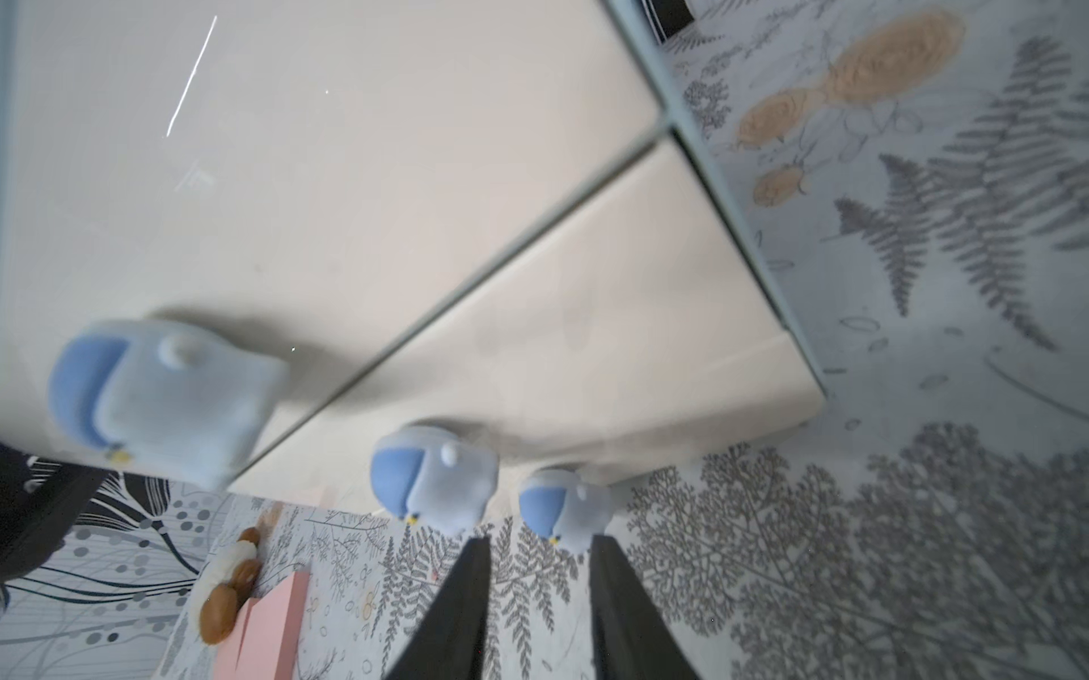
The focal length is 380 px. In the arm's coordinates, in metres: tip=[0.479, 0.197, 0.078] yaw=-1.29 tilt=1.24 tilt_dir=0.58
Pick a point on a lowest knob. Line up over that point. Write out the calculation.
Lowest knob: at (562, 510)
Going straight down, the gripper lands at: (653, 587)
Offset right in the picture ≈ -0.010 m
Offset up in the picture ≈ 0.017 m
Picture right, in the arm's axes = (cos(yaw), sin(yaw)) = (cos(-1.29), sin(-1.29)) = (0.277, -0.961)
Picture up, in the arm's axes = (-sin(yaw), cos(yaw)) = (0.961, 0.277)
Move = offset right × picture right + offset up × picture up = -0.010 × (0.277, -0.961) + 0.017 × (0.961, 0.277) = (0.014, 0.014) m
Goal = tip + move = (0.479, 0.197) + (0.014, 0.014) = (0.493, 0.211) m
Distance to move = √(0.014² + 0.014²) = 0.01980 m
Lined up already (within 0.02 m)? 0.01980 < 0.02, so yes
